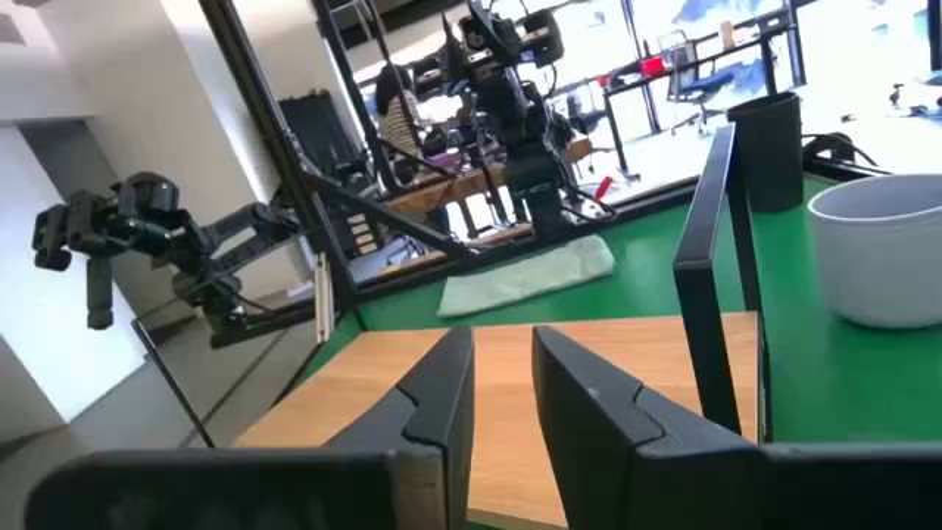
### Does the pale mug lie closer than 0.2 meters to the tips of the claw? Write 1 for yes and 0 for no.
0

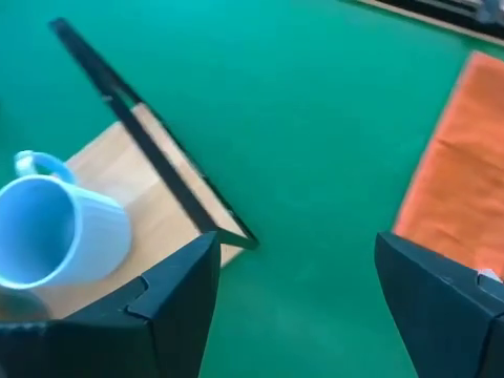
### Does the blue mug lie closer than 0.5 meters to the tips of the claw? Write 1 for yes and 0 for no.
1

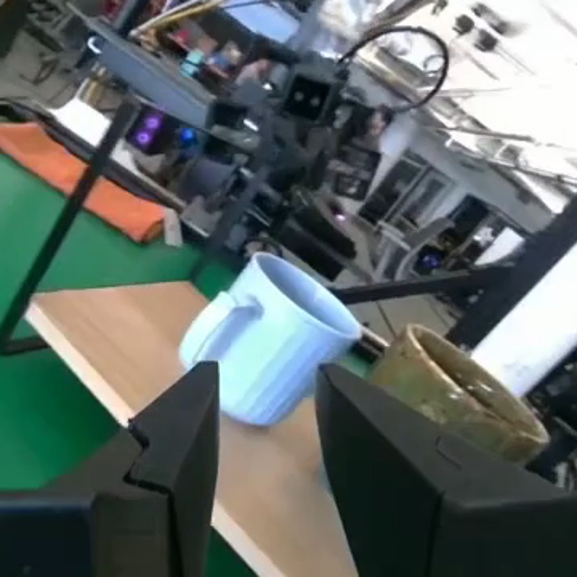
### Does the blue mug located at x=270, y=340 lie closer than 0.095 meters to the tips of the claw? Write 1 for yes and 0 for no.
0

